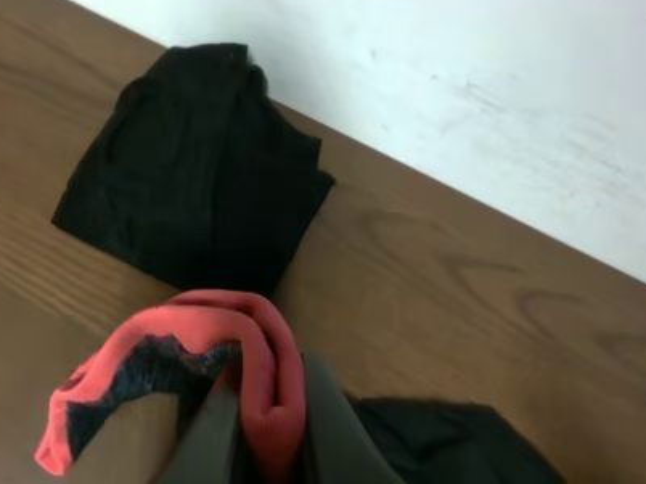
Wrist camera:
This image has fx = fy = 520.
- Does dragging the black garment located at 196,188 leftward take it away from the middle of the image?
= yes
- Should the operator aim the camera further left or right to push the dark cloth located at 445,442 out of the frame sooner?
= left
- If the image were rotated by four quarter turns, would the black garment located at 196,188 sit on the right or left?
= left
